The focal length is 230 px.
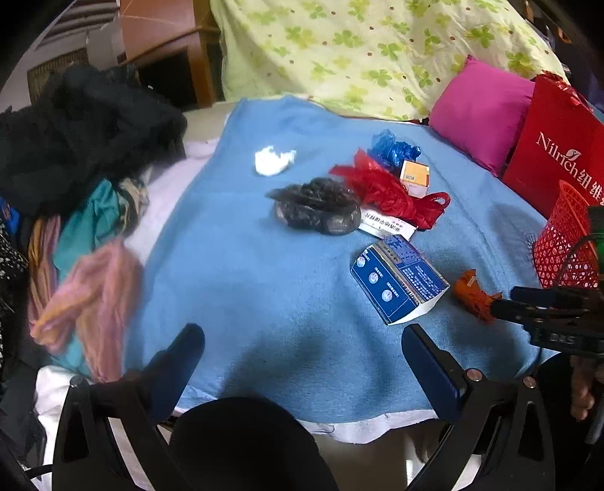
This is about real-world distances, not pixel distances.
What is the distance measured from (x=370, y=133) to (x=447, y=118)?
10.84 inches

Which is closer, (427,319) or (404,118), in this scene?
(427,319)

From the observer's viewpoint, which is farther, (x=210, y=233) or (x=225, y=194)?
(x=225, y=194)

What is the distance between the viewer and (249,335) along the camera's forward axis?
240mm

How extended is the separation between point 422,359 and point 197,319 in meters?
0.25

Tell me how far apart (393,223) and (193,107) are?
36.65 inches

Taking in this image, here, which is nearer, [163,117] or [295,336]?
[295,336]

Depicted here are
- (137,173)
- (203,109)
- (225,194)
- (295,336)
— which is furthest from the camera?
(203,109)

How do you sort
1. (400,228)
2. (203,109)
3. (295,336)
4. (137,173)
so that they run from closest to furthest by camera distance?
1. (295,336)
2. (400,228)
3. (137,173)
4. (203,109)

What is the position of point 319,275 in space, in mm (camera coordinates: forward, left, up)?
(265, -21, -19)

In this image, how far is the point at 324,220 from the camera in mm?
280

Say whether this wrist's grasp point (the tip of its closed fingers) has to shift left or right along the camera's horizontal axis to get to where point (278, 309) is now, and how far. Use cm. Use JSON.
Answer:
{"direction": "left", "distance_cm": 2.5}

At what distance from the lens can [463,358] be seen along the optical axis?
188mm

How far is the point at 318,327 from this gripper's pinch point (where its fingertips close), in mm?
114

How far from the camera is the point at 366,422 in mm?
191

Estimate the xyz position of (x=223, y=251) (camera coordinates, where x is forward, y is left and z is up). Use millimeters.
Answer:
(304, 105, 10)

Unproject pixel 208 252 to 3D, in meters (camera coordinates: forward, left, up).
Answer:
(0.305, 0.129, 0.009)

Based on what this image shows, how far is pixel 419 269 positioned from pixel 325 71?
0.87 m

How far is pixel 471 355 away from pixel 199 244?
382 mm

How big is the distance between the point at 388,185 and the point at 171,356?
304 mm

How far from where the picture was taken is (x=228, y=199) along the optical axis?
37.1 centimetres

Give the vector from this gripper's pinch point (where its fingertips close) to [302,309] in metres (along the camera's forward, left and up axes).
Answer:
(0.118, -0.002, -0.019)

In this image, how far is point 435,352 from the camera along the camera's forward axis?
7.8 cm

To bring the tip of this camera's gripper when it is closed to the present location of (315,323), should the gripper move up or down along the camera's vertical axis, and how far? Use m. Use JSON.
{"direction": "down", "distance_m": 0.033}

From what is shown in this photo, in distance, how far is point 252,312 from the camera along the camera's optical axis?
0.831 ft

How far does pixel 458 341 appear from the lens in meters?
0.20

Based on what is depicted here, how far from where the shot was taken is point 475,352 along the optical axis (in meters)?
0.19
